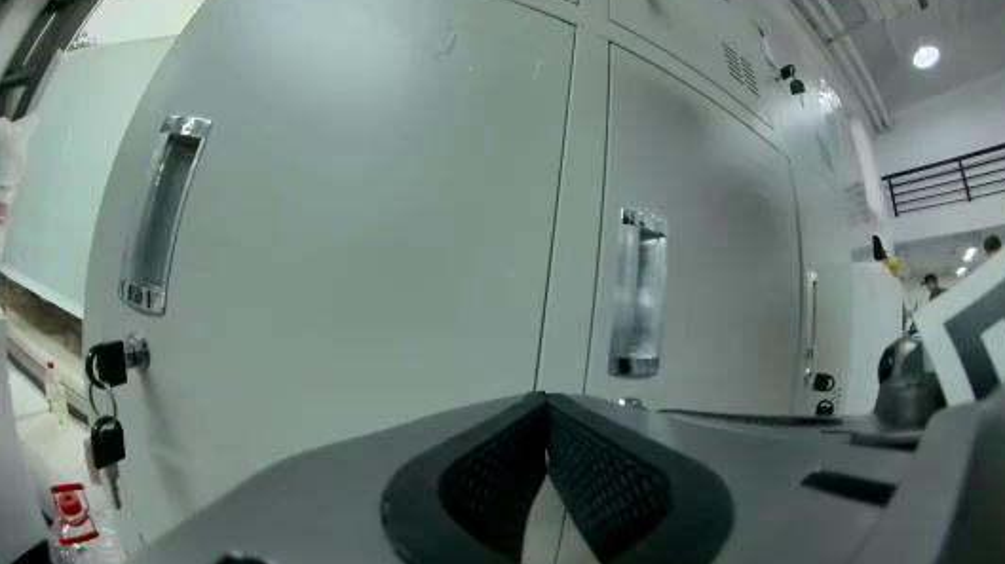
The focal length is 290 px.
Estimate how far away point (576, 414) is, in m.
0.091
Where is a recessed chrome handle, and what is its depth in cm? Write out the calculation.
Position in the image: (639, 293)
Edge pixels: (633, 376), (646, 211)
Size in the image = √((646 - 633)² + (376 - 211)²) = 166 px
Actual size ≈ 11.2 cm
Depth = focal length · actual size / size in the image = 290 · 11.2 / 166 = 19.6 cm
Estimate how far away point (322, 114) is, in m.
0.124
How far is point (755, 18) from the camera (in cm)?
39.1
